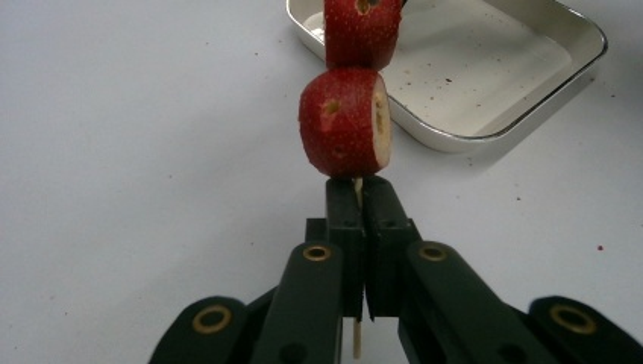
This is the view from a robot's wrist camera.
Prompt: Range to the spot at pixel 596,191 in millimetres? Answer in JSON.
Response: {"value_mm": 155}

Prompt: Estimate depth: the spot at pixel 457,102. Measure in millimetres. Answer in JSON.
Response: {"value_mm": 179}

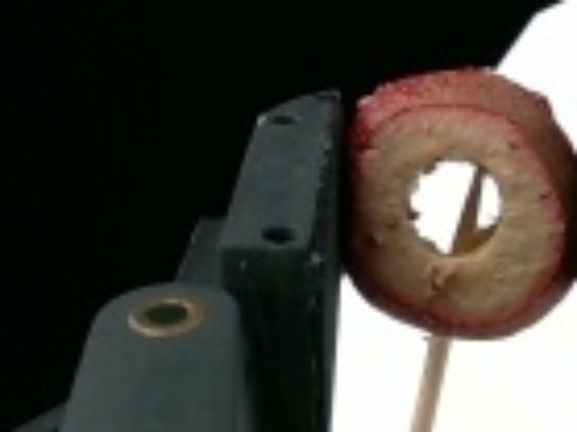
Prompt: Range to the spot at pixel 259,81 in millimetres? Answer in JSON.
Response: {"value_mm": 1366}

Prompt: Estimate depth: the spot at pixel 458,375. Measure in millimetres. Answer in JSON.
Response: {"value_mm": 326}

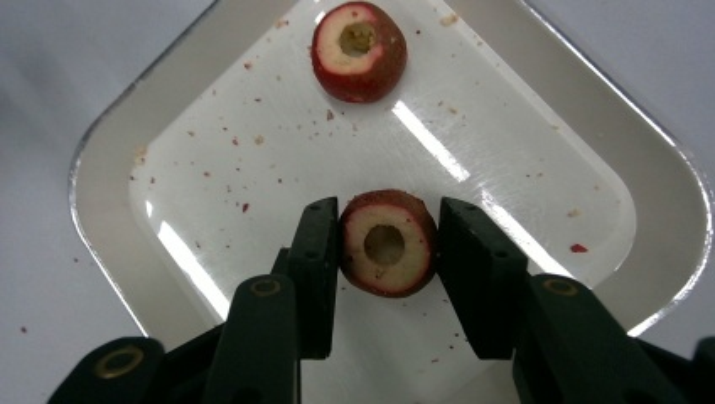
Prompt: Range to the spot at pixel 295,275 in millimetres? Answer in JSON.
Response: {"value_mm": 70}

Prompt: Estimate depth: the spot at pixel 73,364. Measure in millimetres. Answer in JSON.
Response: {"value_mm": 142}

